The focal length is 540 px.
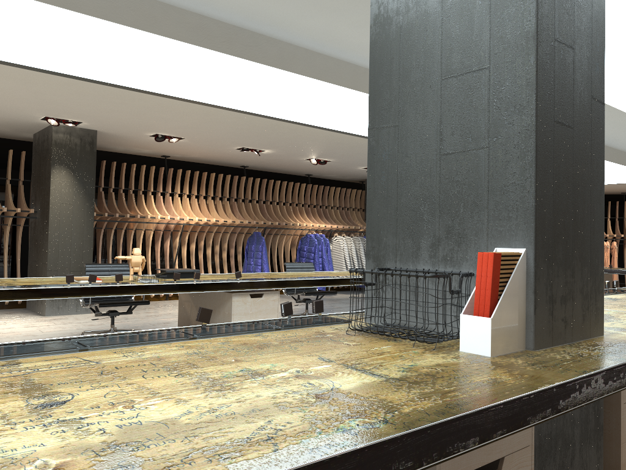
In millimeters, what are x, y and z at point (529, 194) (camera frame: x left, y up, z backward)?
(-827, 120, -2068)

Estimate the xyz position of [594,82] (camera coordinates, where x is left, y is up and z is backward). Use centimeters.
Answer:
(-125, 63, -240)

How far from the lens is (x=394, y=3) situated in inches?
104

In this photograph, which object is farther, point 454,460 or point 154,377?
point 454,460

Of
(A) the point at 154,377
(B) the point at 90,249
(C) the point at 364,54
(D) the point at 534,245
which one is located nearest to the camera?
(A) the point at 154,377

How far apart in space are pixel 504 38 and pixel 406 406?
1570 mm

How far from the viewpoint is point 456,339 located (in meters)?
2.24

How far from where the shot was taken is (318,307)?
8.99 feet

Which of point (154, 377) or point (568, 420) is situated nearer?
point (154, 377)

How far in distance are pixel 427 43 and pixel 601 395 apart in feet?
5.28

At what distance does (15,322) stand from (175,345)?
622 cm

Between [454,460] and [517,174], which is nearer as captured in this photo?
[454,460]

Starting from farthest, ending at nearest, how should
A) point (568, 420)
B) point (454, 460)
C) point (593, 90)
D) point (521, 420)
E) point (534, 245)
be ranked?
point (593, 90) > point (568, 420) > point (534, 245) > point (454, 460) > point (521, 420)

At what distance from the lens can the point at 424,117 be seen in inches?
97.1

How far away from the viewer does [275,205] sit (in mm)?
12088

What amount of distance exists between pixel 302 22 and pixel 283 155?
6.25m

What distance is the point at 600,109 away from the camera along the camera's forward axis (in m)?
2.44

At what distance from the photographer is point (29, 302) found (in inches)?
333

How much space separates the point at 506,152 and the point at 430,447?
4.47 ft

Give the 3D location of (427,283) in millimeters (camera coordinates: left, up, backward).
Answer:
(-504, -254, -2381)

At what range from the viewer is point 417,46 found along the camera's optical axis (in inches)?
99.1

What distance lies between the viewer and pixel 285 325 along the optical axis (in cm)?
245

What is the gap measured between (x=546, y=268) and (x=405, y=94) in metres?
1.02
